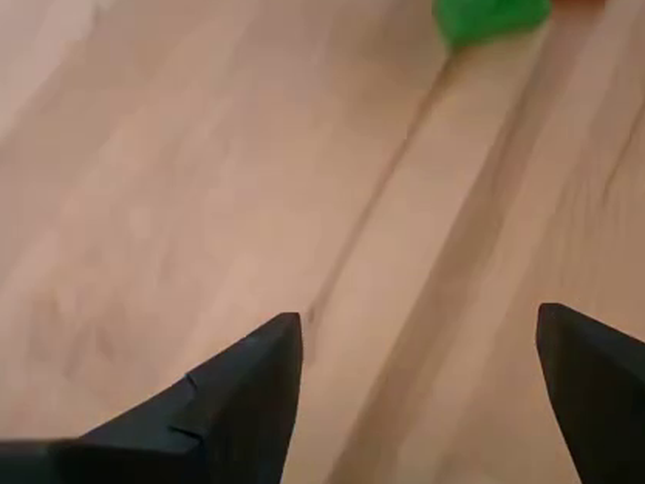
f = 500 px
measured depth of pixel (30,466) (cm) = 4
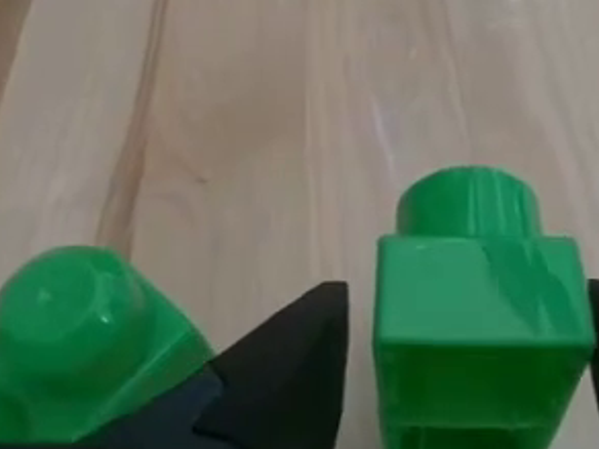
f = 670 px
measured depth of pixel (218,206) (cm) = 19
